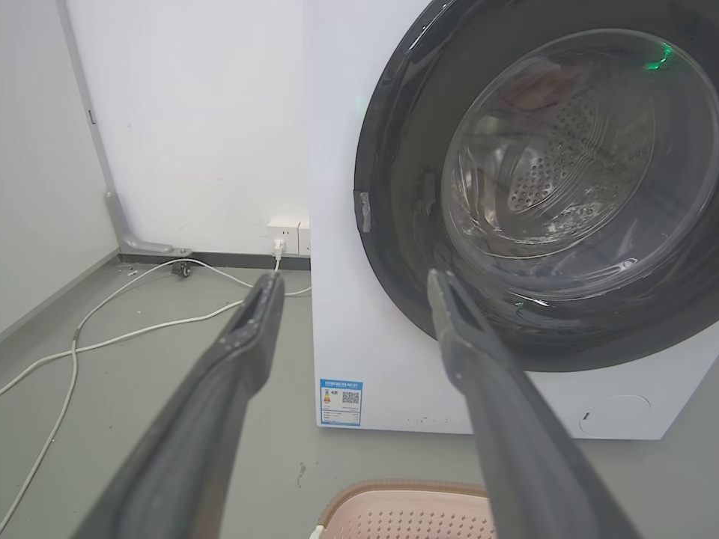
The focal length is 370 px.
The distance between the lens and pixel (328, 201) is 44.0 cm.
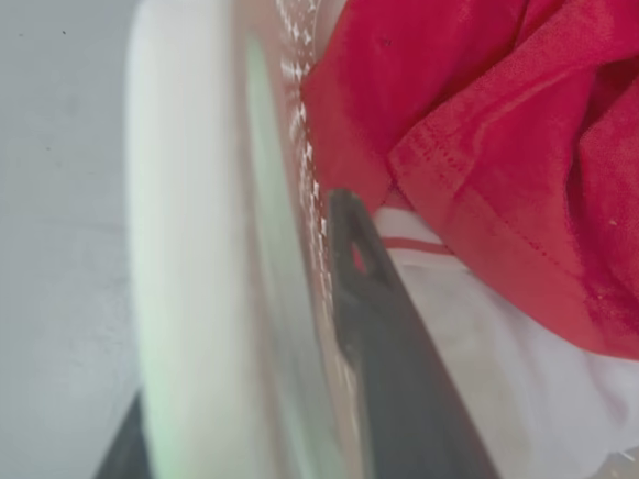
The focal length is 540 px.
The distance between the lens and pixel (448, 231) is 18.3 cm.
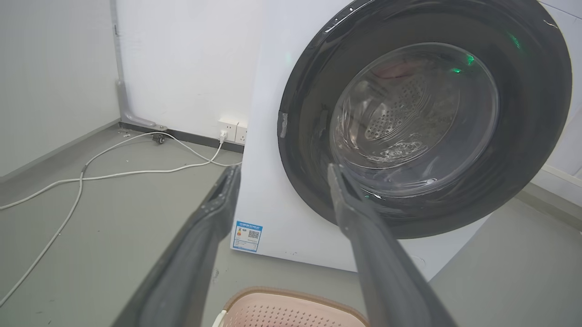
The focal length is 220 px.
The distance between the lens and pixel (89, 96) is 89.7 cm.
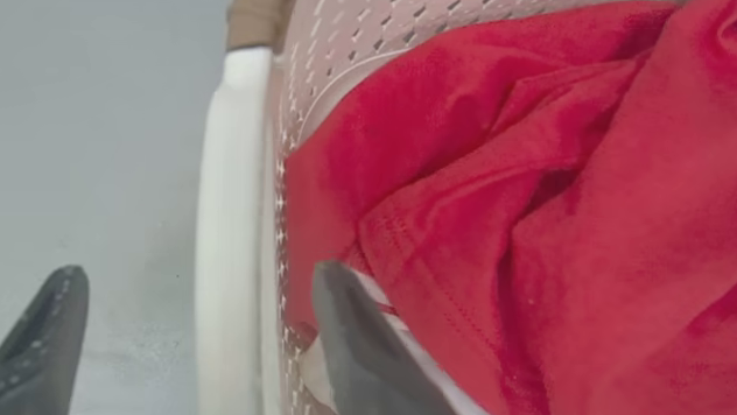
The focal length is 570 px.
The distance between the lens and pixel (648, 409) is 20.6 cm.
